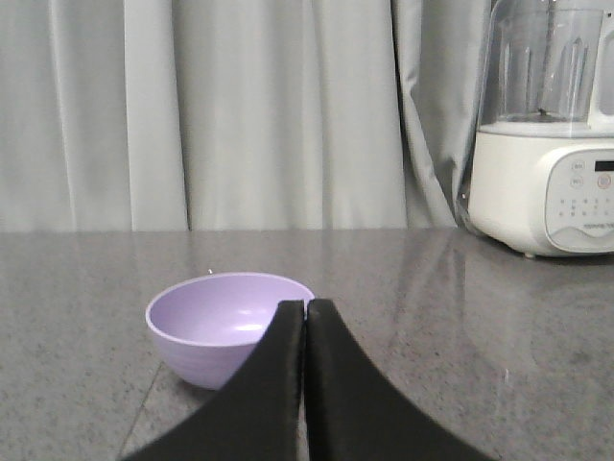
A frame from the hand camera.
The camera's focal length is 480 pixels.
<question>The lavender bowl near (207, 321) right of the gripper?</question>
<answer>No</answer>
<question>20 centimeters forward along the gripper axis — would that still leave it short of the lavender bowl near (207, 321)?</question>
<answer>Yes</answer>
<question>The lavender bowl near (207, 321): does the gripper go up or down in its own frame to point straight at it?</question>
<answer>Down</answer>
